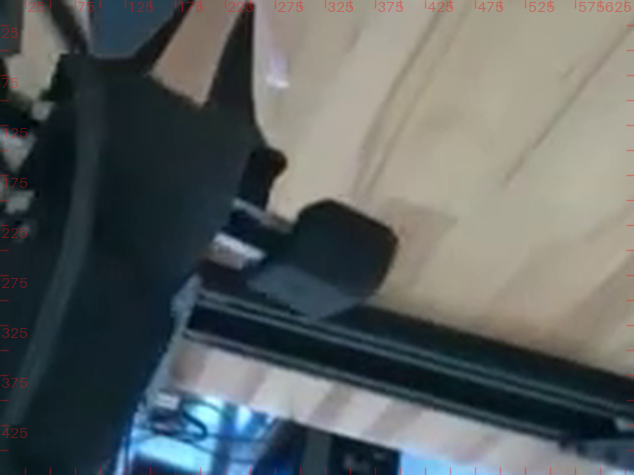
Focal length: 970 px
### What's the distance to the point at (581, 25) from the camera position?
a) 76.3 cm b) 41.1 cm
b) 41.1 cm

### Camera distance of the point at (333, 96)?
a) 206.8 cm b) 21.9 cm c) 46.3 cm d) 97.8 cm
c) 46.3 cm

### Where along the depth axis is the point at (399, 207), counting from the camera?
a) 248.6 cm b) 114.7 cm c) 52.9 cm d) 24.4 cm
c) 52.9 cm

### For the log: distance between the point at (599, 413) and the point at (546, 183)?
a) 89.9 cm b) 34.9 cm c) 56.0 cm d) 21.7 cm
d) 21.7 cm

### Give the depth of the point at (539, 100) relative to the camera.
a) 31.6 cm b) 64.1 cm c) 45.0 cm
c) 45.0 cm

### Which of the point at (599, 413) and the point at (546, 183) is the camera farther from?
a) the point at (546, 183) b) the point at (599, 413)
b) the point at (599, 413)

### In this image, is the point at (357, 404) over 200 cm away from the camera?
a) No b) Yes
a) No

